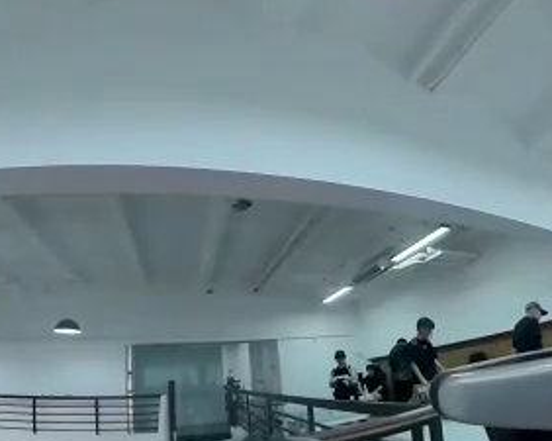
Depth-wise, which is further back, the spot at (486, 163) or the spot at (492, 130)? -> The spot at (492, 130).
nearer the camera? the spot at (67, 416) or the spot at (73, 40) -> The spot at (73, 40).
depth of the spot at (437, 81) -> Approximately 2.48 metres.
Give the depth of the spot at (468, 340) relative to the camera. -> Approximately 4.60 metres.
